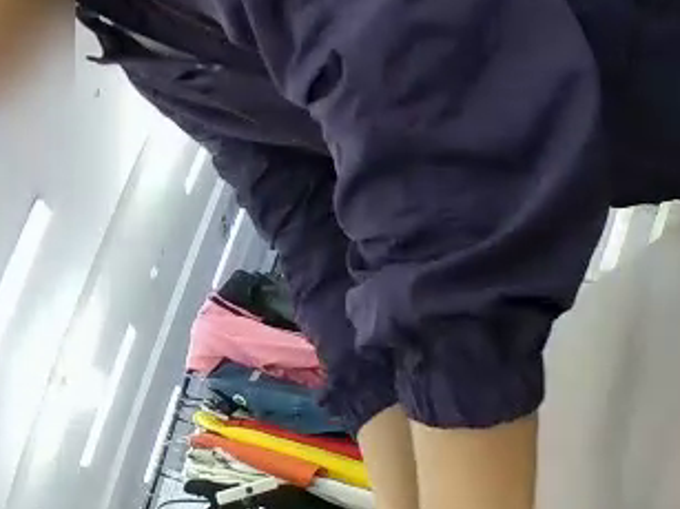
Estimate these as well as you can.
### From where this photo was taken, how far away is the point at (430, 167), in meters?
0.39 metres.

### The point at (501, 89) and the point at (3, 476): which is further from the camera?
The point at (3, 476).

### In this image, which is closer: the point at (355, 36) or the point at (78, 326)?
The point at (355, 36).

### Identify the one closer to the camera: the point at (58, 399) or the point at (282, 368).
The point at (282, 368).

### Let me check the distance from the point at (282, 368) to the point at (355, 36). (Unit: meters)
1.92 metres.

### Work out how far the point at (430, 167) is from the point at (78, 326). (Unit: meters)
4.47 metres.

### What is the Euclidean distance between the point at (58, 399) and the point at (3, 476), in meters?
0.68 metres.

